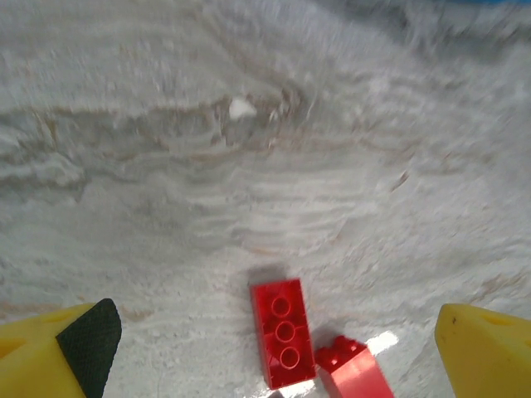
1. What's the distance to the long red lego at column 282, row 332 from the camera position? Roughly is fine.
About 21 cm.
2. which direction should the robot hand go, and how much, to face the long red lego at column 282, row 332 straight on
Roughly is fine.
Right 1 cm, then down 10 cm.
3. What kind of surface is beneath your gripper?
It is a grey, stone-look surface with white and brownish streaks.
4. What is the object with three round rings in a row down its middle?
It is a toy building brick with its hollow underside showing.
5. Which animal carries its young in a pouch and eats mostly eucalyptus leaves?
The koala
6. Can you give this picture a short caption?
Red toy bricks between yellow gripper fingers
